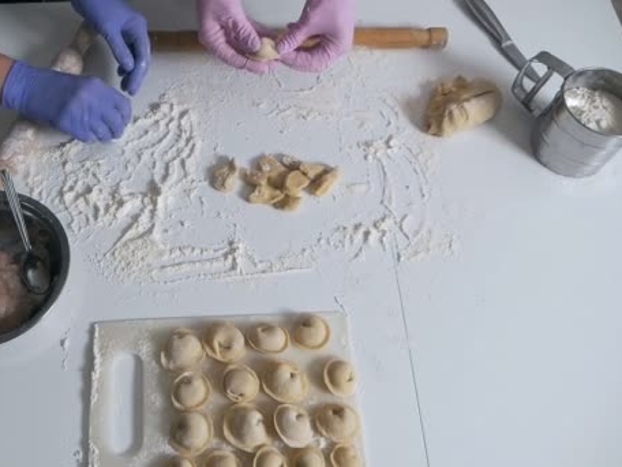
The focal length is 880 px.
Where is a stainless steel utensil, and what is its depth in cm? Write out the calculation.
Pixel: (29, 257)
Endpoints: (4, 170), (41, 294)
Size in the image = sqrt((41 - 4)^2 + (294 - 170)^2) = 129 px
Physical size ≈ 14.2 cm
Distance = focal length * physical size / size in the image = 880 * 14.2 / 129 = 96.9 cm
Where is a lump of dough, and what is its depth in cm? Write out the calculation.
Pixel: (461, 105)
Endpoints: (427, 120), (499, 90)
Size in the image = sqrt((499 - 427)^2 + (120 - 90)^2) = 78 px
Physical size ≈ 9.4 cm
Distance = focal length * physical size / size in the image = 880 * 9.4 / 78 = 106.1 cm
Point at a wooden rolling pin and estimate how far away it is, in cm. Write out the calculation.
Pixel: (358, 38)
Endpoints: (153, 41), (448, 36)
Size in the image = sqrt((448 - 153)^2 + (41 - 36)^2) = 295 px
Physical size ≈ 37.5 cm
Distance = focal length * physical size / size in the image = 880 * 37.5 / 295 = 111.9 cm
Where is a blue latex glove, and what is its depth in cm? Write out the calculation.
Pixel: (67, 103)
Endpoints: (4, 83), (128, 122)
Size in the image = sqrt((128 - 4)^2 + (122 - 83)^2) = 130 px
Physical size ≈ 15.4 cm
Distance = focal length * physical size / size in the image = 880 * 15.4 / 130 = 104.2 cm
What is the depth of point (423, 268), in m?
0.998
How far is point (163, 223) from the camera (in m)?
1.029
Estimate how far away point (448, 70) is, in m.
1.123
